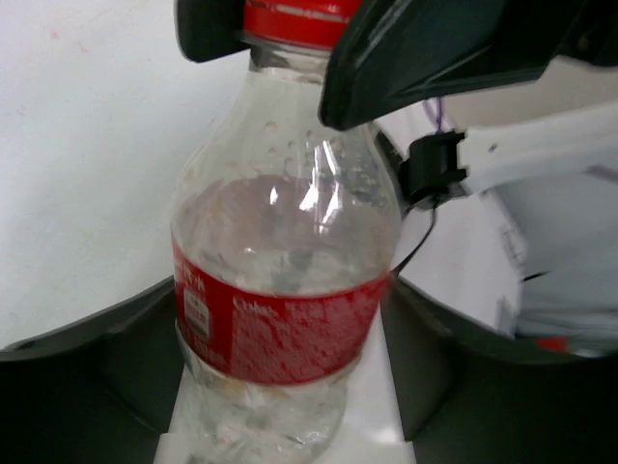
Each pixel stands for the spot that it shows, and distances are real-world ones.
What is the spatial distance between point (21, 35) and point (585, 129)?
1.700 ft

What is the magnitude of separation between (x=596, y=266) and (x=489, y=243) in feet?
1.337

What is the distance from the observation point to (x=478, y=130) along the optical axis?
0.438 meters

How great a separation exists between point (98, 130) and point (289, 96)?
293mm

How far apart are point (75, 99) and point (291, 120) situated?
301mm

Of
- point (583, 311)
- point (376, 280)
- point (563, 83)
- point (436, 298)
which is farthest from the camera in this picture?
point (583, 311)

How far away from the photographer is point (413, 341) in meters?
0.103

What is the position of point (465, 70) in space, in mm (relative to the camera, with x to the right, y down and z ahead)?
(44, -44, 100)

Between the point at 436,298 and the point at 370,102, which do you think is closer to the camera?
the point at 370,102

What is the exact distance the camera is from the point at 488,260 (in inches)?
32.25

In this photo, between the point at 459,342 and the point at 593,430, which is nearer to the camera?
the point at 593,430

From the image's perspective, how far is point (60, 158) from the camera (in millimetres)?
300

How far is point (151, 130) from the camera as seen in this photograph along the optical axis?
0.353 metres

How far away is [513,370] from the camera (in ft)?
0.177

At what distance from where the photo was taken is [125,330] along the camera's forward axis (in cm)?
8.9

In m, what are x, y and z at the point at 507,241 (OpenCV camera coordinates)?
(0.497, 0.013, 0.910)

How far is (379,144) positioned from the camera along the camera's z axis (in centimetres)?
57.3

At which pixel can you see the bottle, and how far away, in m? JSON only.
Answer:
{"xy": [285, 289], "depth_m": 0.092}
